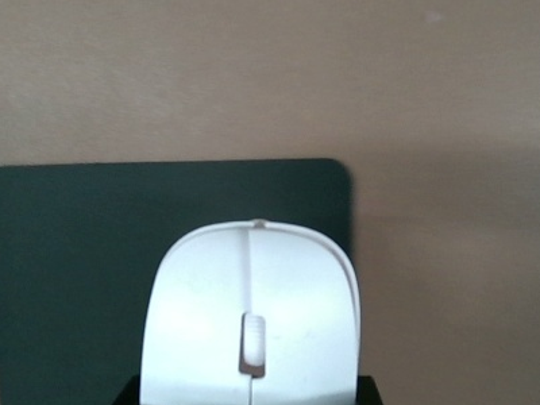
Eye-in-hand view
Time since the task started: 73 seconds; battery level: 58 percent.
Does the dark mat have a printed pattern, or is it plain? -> It looks plain
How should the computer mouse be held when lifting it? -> Gently, by its sides
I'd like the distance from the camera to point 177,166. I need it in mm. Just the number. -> 220
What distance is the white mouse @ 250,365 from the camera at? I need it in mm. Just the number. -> 138
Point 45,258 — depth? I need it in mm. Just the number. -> 228
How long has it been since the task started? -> 73 seconds
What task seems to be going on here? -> The gripper seems to be picking up or placing a computer mouse.
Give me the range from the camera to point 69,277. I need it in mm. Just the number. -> 228
